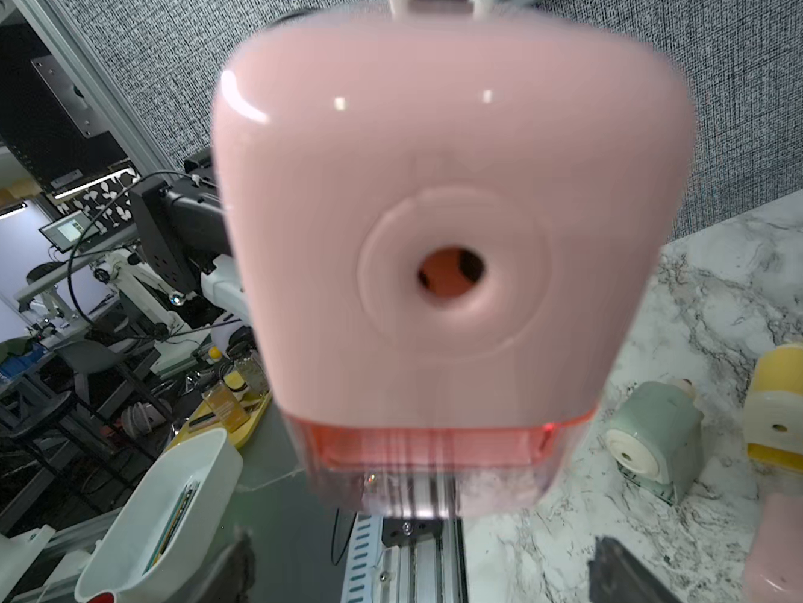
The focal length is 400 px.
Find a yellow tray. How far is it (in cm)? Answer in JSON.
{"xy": [257, 404], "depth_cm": 82.2}
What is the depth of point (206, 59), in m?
0.58
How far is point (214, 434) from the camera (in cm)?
69.7
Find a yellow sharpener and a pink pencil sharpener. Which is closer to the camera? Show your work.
Yellow sharpener: pixel (783, 415), depth ≈ 30.3 cm
Pink pencil sharpener: pixel (454, 158), depth ≈ 3.7 cm
Comparison: 3.7 < 30.3
Answer: pink pencil sharpener
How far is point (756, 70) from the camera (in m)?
0.59
